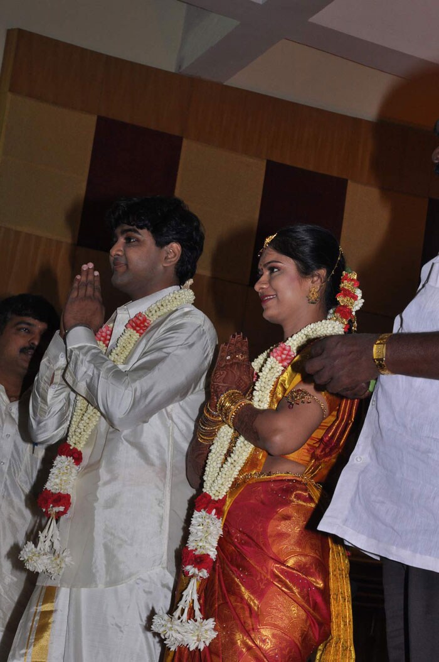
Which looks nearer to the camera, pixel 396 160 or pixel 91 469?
pixel 91 469

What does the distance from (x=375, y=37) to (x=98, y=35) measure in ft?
6.57

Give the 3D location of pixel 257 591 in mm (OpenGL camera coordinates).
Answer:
(105, -723, -2156)

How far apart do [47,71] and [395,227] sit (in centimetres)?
295

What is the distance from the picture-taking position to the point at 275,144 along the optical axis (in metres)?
6.01

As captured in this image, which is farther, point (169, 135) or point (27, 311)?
point (169, 135)

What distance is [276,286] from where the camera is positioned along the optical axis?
8.46 ft

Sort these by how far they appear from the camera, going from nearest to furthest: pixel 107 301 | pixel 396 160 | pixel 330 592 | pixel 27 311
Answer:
pixel 330 592, pixel 27 311, pixel 107 301, pixel 396 160

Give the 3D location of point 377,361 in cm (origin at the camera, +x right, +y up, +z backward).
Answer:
(33, -6, -164)

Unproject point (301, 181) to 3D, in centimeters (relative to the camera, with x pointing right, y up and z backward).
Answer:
(64, 117, -608)

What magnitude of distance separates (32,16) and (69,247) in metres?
1.68

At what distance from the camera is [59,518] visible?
265cm

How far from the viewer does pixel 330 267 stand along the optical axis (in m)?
2.62

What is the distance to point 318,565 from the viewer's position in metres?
2.23

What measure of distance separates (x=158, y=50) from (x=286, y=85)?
1039 mm

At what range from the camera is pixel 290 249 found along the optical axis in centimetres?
261

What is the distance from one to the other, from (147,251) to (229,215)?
2.88m

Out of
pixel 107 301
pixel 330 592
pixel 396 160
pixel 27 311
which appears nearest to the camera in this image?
pixel 330 592

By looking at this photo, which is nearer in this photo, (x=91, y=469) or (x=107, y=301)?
(x=91, y=469)

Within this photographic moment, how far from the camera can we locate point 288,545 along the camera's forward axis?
7.26ft

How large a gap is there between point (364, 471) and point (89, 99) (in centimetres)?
452

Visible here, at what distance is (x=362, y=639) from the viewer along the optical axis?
4.04 metres

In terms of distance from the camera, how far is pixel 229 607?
2.16 meters
